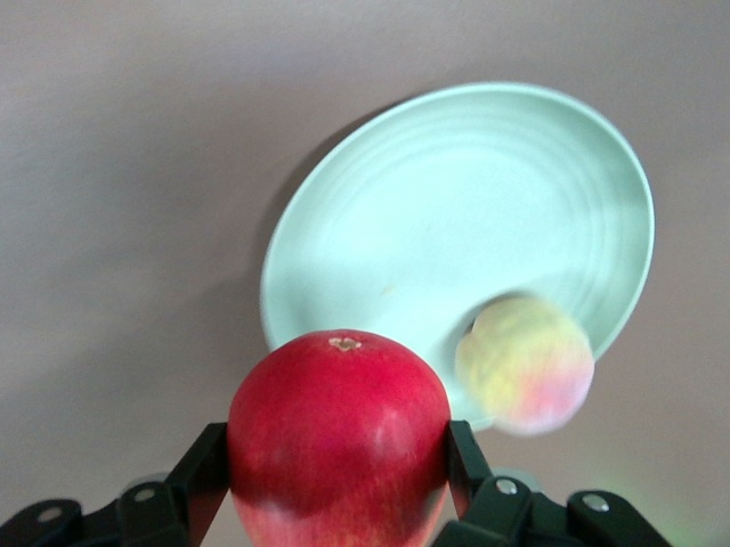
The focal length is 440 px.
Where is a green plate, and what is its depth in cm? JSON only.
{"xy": [456, 205], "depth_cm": 23.9}
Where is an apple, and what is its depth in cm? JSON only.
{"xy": [339, 423], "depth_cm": 11.7}
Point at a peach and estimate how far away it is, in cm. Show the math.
Pixel: (524, 365)
Endpoints: (471, 328), (582, 404)
Apparent size = √((582 − 471)² + (404 − 328)²) = 135 px
True size ≈ 7.2 cm
Depth = focal length × true size ÷ apparent size = 440 × 7.2 ÷ 135 = 23.5 cm
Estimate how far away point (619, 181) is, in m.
0.231
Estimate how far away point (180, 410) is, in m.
0.288
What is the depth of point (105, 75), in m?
0.192
